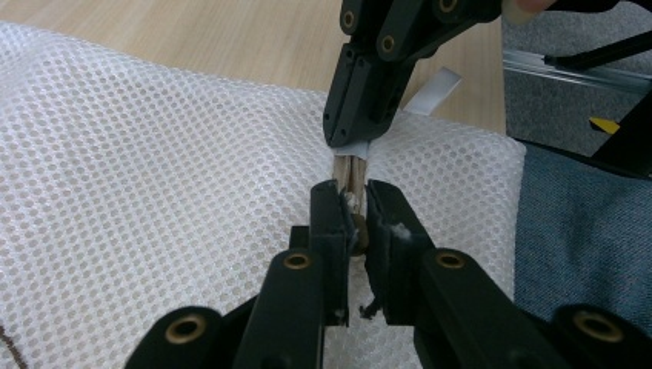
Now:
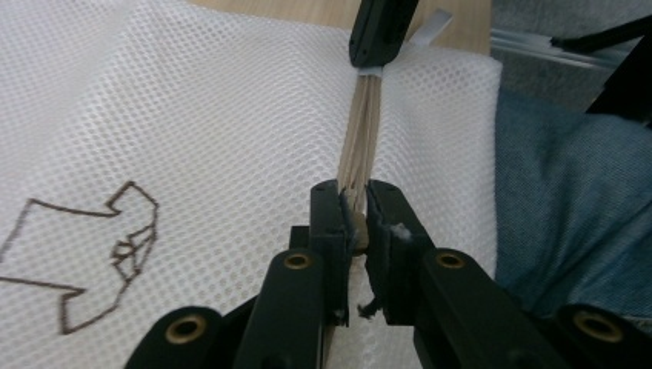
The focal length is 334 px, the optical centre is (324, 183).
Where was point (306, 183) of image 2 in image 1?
hidden
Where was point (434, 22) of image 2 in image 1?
[434, 83]
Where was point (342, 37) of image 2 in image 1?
[315, 104]
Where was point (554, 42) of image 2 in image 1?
[547, 60]
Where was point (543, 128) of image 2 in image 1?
[568, 198]
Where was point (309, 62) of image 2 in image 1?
[274, 136]
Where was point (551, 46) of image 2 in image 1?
[544, 65]
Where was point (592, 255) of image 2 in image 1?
out of view
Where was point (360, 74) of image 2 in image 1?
[339, 155]
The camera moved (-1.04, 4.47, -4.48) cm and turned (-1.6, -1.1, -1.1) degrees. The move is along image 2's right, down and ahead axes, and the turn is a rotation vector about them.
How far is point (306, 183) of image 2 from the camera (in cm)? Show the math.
Same point in image 1: hidden, so can't triangulate
Depth ≈ 15.9 cm
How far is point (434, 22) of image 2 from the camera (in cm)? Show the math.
Same point in image 1: (434, 83)
Lens distortion: small
With the camera's turn undone = (434, 83) rotated by (1.6, 1.1, 1.1) degrees = (444, 74)
Disparity in y = 74 − 22 = 52 px
Pixels from centre = 74 − 183 = -109 px
Depth = (focal length × move down − pixels from centre × move ahead) / disparity = (334 × 4.47 − (-109) × (-4.48)) / 52 = (1492.98 − 488.32) / 52 = 1004.66 / 52 = 19.3 cm
